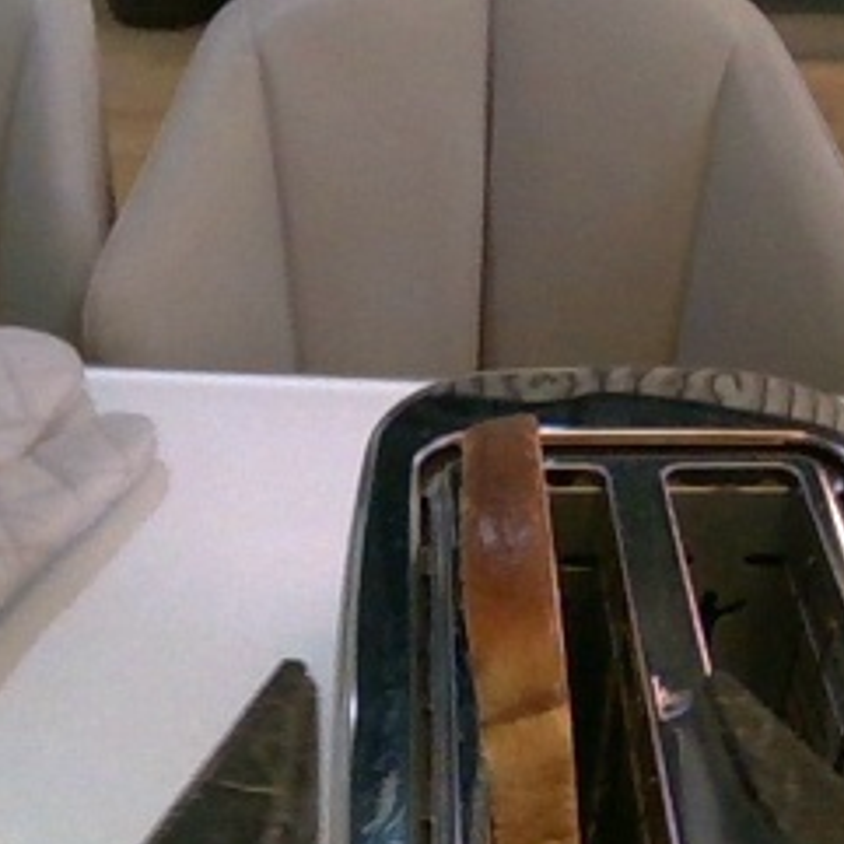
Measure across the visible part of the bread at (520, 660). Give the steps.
Real size ≈ 2.0 cm
Endpoints: (469, 666), (567, 655)
Apparent size = √((567 − 469)² + (666 − 655)²) = 99 px
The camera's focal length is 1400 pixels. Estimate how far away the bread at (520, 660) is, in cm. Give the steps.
Distance = focal length × real size / apparent size = 1400 × 2.0 / 99 = 28.3 cm
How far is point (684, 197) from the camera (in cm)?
89.3
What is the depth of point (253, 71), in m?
0.874
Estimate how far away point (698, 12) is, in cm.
87.8
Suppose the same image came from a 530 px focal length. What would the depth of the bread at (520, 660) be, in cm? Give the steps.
Distance = focal length × real size / apparent size = 530 × 2.0 / 99 = 10.7 cm
